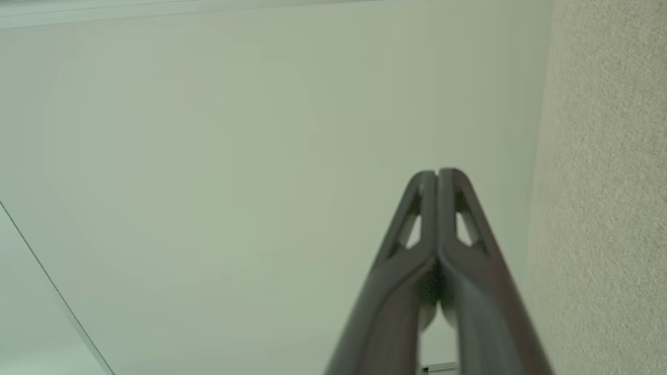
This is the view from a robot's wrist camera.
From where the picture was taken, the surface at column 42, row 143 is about 92.1 cm away.
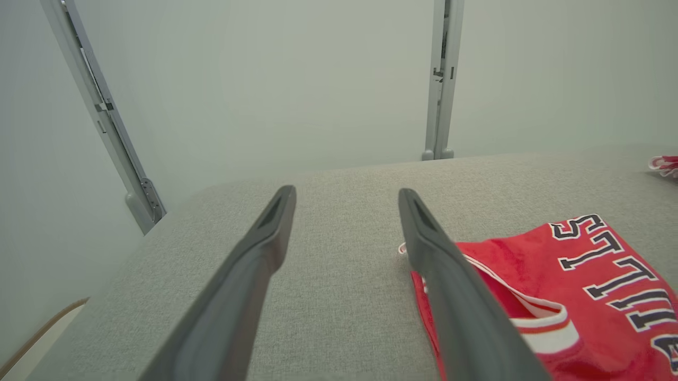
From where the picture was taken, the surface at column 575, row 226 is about 25.7 cm away.
